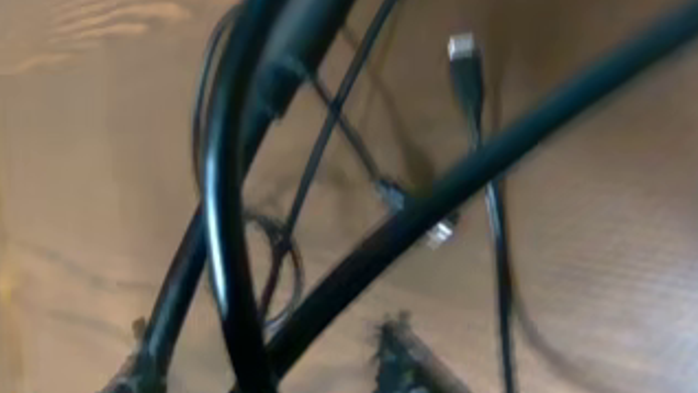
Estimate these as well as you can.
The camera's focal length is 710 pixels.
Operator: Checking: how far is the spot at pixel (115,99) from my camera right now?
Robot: approximately 51.5 centimetres
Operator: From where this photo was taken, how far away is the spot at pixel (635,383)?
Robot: approximately 24.3 centimetres
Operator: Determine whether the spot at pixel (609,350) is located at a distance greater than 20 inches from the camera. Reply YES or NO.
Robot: NO
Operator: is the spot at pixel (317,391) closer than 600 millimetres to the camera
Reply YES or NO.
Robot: YES
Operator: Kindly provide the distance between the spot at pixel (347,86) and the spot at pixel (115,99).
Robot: approximately 26.3 centimetres
